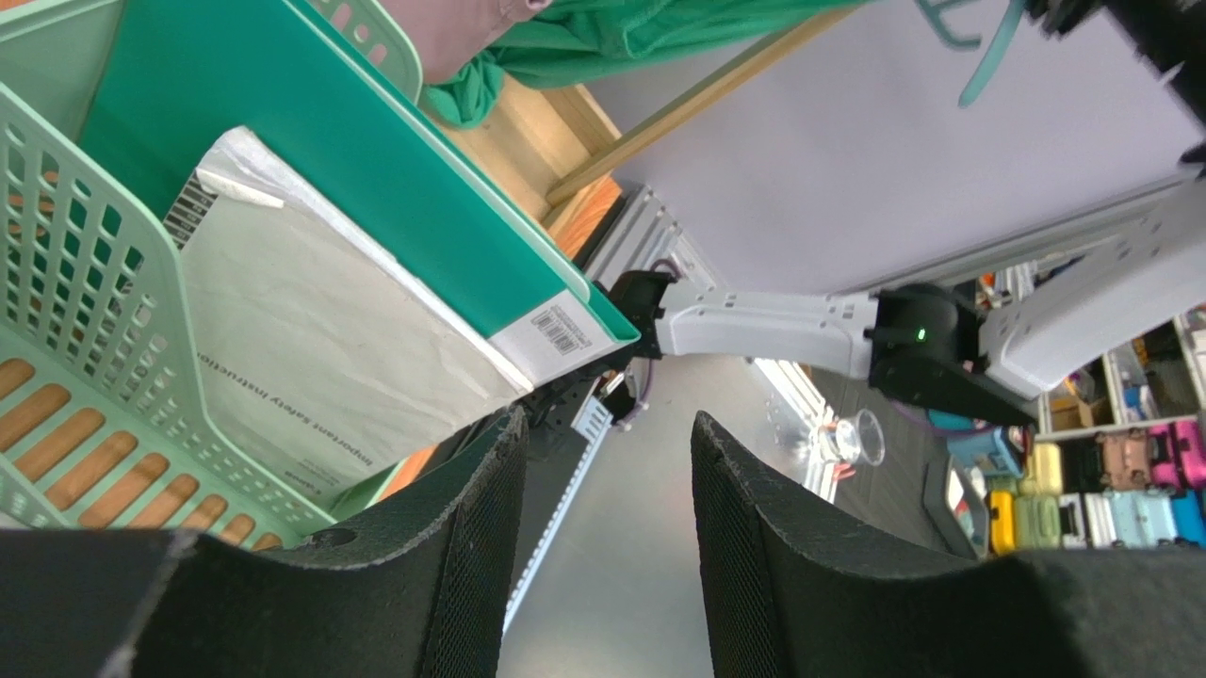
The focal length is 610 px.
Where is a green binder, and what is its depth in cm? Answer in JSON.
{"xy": [223, 64], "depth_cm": 24.8}
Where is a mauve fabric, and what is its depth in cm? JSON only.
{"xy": [446, 31], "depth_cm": 50.9}
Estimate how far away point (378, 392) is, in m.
0.354
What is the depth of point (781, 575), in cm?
7.1
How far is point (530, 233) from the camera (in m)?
0.279
